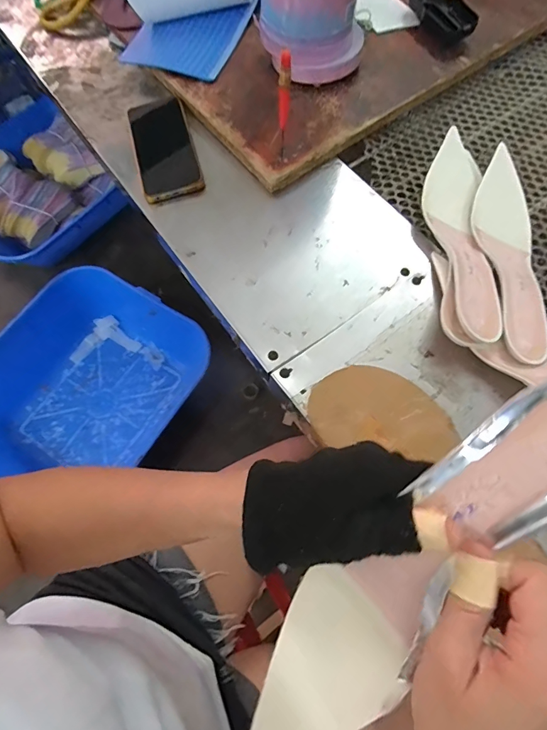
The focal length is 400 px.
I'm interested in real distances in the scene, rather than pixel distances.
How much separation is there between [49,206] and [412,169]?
1.159 m

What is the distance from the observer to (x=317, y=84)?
20.69 inches

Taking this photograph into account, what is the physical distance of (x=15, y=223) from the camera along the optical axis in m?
1.272

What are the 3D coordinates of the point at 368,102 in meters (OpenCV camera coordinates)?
(0.119, -0.329, 0.509)

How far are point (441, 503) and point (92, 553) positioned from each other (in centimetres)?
23.0

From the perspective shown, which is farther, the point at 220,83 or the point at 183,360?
the point at 183,360

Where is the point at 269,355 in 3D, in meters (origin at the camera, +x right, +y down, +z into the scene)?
(-0.004, -0.010, 0.414)

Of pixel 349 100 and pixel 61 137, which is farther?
pixel 61 137

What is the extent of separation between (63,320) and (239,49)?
0.860 m

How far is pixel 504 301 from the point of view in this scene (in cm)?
39.6

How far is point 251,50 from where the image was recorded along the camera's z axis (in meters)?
0.560

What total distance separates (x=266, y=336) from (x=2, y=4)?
0.751 metres

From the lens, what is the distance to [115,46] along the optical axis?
60.9 centimetres

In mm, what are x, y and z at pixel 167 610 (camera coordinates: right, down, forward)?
(-112, 258, 426)

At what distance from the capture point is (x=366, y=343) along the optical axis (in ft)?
1.347

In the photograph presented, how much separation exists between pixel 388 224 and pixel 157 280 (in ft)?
3.219

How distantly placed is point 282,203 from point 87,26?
0.472 m

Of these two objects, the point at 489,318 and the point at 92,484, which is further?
the point at 489,318

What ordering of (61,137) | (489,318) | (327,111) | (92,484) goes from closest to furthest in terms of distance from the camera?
(92,484)
(489,318)
(327,111)
(61,137)

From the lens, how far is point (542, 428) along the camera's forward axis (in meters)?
0.192

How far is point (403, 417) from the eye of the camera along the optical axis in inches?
14.82

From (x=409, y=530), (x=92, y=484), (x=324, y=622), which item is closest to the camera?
(x=409, y=530)

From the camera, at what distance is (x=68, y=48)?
0.608m
